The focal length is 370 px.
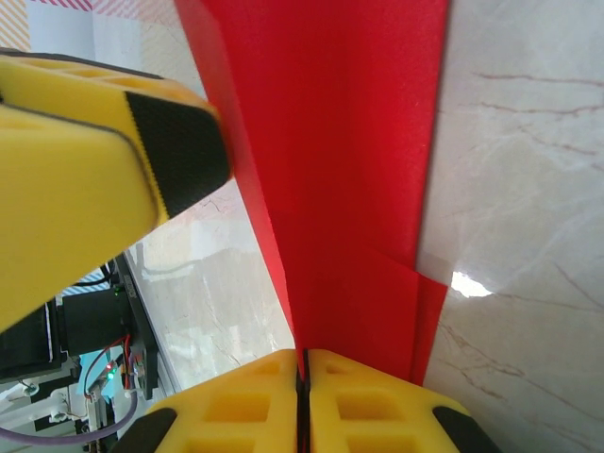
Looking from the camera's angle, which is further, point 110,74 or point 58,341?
point 58,341

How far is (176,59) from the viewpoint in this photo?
194 millimetres

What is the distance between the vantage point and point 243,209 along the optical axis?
14.2cm

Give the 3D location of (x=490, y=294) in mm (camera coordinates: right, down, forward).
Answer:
(32, 11, 62)

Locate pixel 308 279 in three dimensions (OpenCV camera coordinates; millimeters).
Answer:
(2, 12, 84)

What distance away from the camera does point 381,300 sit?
7.6 cm

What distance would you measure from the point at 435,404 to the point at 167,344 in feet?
0.870

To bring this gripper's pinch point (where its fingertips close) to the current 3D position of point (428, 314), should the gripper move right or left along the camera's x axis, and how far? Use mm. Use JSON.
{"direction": "right", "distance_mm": 24}

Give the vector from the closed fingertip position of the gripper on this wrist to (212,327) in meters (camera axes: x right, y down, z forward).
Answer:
(-0.044, 0.015, 0.094)

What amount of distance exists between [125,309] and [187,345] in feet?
0.599

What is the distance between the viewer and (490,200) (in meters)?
0.060

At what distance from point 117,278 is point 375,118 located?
0.433 metres

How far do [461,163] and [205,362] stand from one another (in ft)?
0.601

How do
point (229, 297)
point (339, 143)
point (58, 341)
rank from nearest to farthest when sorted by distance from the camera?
point (339, 143) → point (229, 297) → point (58, 341)

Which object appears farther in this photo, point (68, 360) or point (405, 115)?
point (68, 360)

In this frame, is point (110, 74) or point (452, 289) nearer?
point (452, 289)

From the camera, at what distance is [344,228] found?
0.256 ft

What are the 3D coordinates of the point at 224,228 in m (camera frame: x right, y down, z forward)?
(-0.032, 0.000, 0.161)

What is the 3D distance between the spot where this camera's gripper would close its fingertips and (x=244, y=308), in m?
0.062

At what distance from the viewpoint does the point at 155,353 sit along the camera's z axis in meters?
0.331

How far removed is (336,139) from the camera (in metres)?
0.075

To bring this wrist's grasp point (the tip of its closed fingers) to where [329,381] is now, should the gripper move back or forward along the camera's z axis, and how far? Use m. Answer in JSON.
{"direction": "back", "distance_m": 0.021}

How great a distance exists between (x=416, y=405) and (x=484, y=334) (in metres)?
0.017

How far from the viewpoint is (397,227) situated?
2.84 inches

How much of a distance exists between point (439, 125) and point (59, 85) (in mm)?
81

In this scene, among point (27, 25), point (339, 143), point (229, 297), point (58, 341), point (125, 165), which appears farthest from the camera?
point (27, 25)

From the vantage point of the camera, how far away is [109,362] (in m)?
0.403
